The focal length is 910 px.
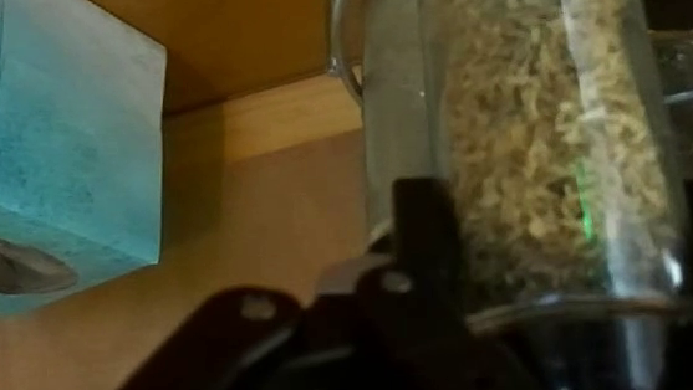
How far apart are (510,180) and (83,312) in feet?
1.51

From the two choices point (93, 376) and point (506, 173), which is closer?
point (506, 173)

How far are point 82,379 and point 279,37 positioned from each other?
22.9 centimetres

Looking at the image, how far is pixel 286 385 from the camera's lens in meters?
0.12

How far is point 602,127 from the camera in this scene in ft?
0.47

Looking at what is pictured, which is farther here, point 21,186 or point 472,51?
point 21,186

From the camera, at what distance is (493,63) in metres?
0.15

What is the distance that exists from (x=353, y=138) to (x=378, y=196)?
0.34m

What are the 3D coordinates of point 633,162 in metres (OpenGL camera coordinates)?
(0.046, 0.005, -0.143)

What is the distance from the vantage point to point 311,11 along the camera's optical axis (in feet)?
1.59

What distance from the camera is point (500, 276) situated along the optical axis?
0.14 metres

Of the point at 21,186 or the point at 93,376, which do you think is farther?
the point at 93,376

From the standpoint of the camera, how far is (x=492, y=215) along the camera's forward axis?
14.3 centimetres

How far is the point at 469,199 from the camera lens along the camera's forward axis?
146 mm

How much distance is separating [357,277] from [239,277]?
1.325 feet

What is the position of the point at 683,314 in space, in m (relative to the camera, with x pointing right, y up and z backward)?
(0.050, -0.018, -0.134)

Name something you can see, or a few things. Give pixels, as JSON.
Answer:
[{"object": "small glass spice jar", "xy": [541, 97]}]

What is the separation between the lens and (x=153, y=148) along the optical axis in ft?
1.59
